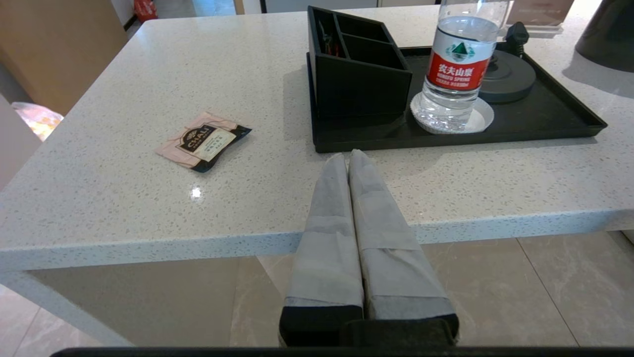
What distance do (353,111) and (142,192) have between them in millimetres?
271

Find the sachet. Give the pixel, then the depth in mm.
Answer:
(203,141), 399 mm

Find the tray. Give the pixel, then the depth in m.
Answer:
(545, 126), 0.412 m

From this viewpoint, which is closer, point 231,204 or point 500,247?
point 231,204

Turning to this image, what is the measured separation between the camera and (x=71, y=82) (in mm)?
1895

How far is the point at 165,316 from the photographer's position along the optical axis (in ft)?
2.063

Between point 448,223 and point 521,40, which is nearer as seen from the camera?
point 448,223

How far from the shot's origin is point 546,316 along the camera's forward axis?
107.6 centimetres

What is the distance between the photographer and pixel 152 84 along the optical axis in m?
0.514

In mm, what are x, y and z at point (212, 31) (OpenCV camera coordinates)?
(-220, -312, 659)

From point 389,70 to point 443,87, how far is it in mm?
65

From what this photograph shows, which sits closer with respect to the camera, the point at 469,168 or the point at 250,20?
the point at 469,168

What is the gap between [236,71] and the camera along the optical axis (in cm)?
53.7

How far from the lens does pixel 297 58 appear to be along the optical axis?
0.563 m

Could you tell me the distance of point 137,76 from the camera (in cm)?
53.3

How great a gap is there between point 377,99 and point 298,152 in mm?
124

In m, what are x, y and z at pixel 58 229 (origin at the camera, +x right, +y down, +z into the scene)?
(-0.265, 0.046, 0.323)

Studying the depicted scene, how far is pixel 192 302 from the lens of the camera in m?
0.769

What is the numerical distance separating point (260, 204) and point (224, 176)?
62 millimetres
